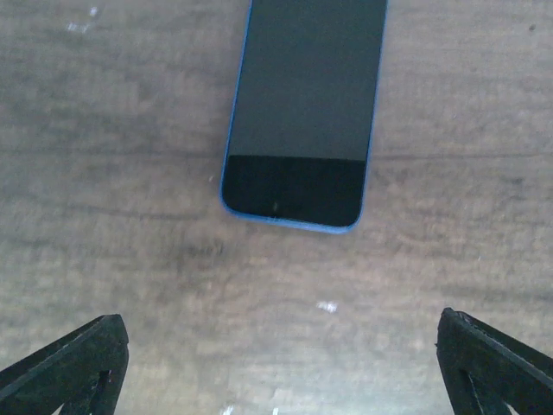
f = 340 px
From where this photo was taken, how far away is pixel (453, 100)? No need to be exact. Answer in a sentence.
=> The camera is 0.18 metres from pixel (453, 100).
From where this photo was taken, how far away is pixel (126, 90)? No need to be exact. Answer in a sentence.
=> The camera is 0.17 metres from pixel (126, 90).
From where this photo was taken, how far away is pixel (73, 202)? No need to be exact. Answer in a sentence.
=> The camera is 0.17 metres from pixel (73, 202).
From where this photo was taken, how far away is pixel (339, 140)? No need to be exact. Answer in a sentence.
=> The camera is 0.17 metres from pixel (339, 140).
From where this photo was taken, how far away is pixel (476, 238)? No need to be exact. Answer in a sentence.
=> The camera is 0.18 metres from pixel (476, 238).
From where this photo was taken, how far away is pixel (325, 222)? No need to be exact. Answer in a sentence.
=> The camera is 0.17 metres from pixel (325, 222).
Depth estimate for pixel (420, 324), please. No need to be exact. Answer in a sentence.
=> Its depth is about 0.18 metres.
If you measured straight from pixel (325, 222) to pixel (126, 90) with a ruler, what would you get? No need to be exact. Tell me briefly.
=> Approximately 0.12 metres.
